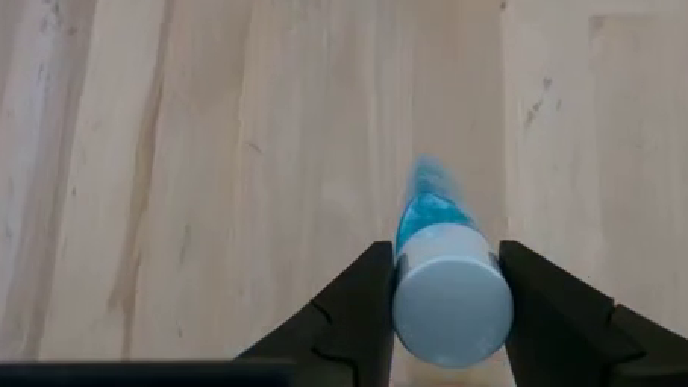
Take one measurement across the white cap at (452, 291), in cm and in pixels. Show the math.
Physical size ≈ 2.7 cm
Endpoints: (452, 223), (452, 366)
Size in pixels = 366 − 223 = 143 px
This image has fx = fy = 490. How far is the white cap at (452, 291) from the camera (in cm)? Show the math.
Depth = focal length × physical size ÷ size in pixels = 490 × 2.7 ÷ 143 = 9.3 cm
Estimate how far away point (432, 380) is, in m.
0.227
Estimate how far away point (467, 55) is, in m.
0.259
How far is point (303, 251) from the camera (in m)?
0.245
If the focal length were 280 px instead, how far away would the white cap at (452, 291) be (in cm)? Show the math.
Depth = focal length × physical size ÷ size in pixels = 280 × 2.7 ÷ 143 = 5.3 cm
